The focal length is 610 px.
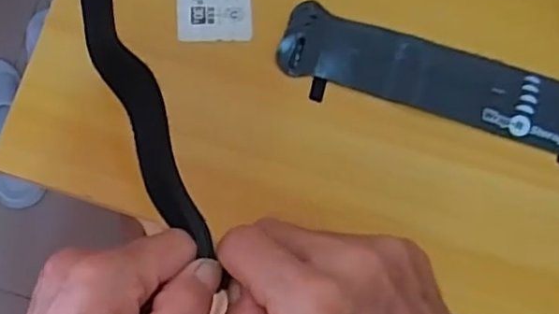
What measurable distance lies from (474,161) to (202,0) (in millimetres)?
201

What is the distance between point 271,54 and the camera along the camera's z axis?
0.406 meters

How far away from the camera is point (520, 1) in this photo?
461 millimetres

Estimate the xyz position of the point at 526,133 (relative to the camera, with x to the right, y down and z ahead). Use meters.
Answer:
(0.150, -0.014, 0.424)

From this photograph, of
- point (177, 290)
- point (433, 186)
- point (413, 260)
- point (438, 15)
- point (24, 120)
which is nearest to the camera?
point (177, 290)

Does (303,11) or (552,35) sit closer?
(303,11)

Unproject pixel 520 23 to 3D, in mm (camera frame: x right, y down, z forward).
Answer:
(156, -88, 457)

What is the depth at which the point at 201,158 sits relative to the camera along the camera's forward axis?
377 mm

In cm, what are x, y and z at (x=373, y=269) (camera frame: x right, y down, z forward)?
(3.0, 3.9, 21.5)

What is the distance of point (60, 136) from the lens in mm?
367

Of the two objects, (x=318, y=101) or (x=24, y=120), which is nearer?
(x=24, y=120)

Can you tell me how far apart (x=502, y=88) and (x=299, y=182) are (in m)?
0.145

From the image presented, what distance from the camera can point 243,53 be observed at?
403 mm

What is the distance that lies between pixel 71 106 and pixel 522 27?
306 mm

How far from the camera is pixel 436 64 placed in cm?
42.9

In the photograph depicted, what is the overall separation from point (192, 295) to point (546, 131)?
29.6 centimetres

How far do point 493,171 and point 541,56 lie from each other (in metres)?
0.094

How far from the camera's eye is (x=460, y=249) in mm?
397

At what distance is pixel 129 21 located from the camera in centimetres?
38.9

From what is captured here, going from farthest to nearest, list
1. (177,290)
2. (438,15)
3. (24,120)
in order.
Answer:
1. (438,15)
2. (24,120)
3. (177,290)

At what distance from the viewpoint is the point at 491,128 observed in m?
0.422

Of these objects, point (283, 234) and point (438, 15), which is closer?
point (283, 234)

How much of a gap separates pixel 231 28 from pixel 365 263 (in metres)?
0.236
